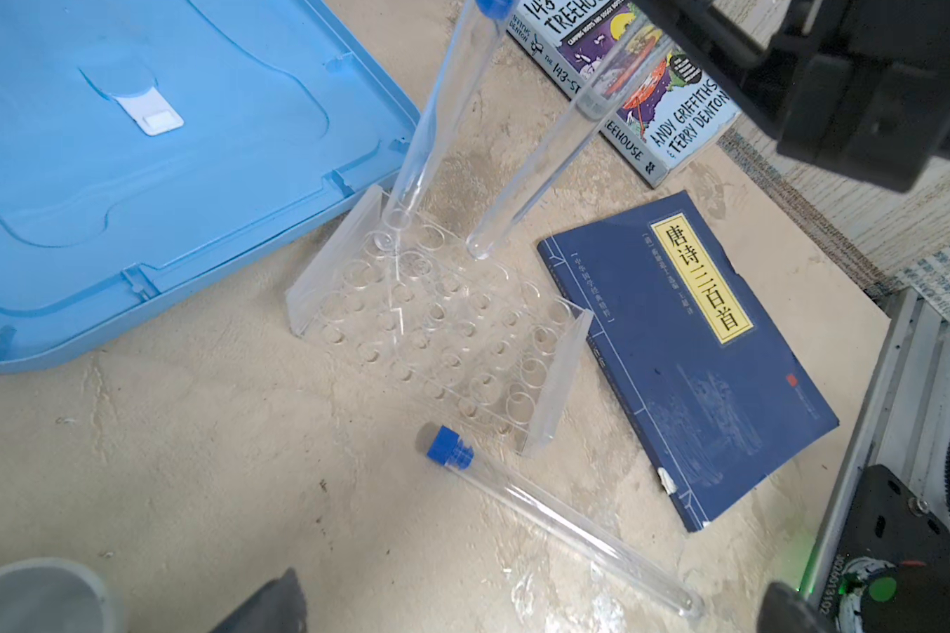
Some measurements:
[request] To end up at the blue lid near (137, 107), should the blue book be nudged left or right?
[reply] Left
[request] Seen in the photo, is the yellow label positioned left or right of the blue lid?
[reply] Right
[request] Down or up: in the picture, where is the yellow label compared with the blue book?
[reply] Up
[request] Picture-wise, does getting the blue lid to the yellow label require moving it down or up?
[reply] Down
